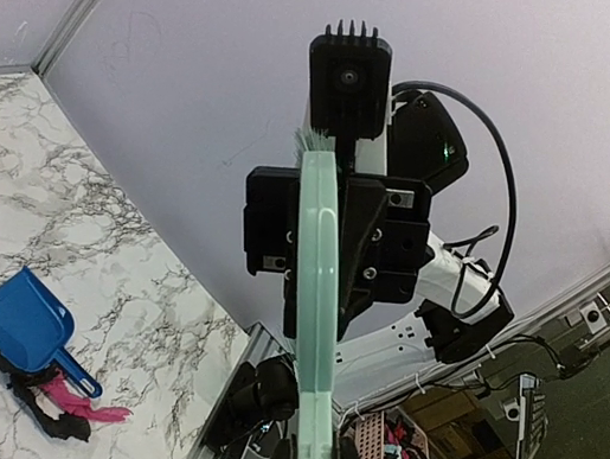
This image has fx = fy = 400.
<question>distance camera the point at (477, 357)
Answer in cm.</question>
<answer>That's 70.2cm.</answer>
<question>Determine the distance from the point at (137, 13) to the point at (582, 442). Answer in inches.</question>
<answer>Looks like 163.9in.</answer>
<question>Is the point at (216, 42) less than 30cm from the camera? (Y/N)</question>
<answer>N</answer>
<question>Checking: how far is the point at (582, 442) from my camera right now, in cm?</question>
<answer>About 264.7cm.</answer>
